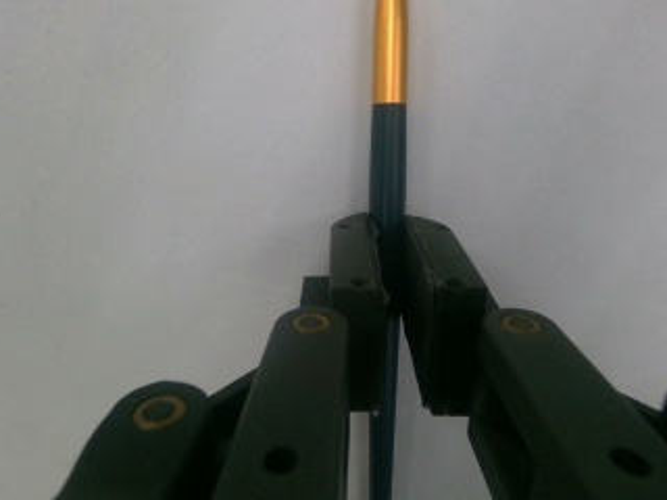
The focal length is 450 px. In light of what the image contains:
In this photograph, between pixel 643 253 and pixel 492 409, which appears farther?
pixel 643 253

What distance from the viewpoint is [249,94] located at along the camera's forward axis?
105 mm

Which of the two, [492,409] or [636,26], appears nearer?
[492,409]

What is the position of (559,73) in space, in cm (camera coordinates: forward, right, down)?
(10.2, 5.2, -4.1)

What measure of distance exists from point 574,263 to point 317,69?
0.078m

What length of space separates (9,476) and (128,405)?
10.1 centimetres

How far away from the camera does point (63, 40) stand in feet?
0.342

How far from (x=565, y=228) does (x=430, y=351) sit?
0.056 metres

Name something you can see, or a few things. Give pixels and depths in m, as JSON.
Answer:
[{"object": "pen", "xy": [386, 134], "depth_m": 0.098}]

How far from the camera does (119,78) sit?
0.346ft

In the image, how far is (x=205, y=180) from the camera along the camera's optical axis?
0.359 ft

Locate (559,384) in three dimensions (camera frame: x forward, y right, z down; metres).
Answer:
(0.058, 0.029, 0.017)

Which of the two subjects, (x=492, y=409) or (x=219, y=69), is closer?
(x=492, y=409)

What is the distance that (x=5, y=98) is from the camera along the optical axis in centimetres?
10.7

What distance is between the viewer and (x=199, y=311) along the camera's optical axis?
0.116 meters

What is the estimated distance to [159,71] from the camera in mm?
105

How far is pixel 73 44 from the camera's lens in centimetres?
10.4

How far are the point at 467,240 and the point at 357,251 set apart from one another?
3.8 cm
